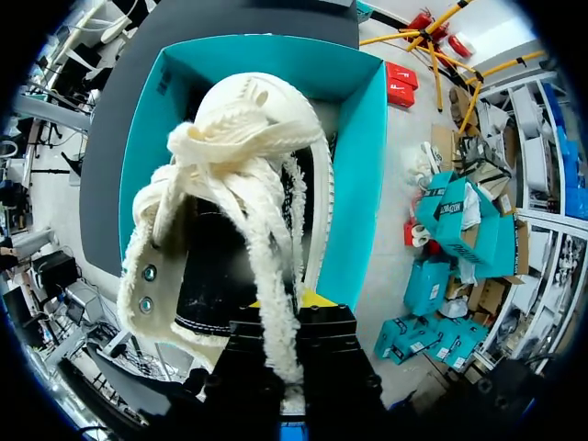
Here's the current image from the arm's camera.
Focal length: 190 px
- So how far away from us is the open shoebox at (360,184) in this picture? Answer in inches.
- About 8 inches
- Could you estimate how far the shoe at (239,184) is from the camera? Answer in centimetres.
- About 8 centimetres
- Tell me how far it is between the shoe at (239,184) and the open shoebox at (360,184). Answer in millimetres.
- About 168 millimetres
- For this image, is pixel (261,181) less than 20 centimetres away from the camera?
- Yep
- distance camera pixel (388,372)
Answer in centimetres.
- About 123 centimetres
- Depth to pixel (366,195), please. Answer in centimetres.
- About 20 centimetres
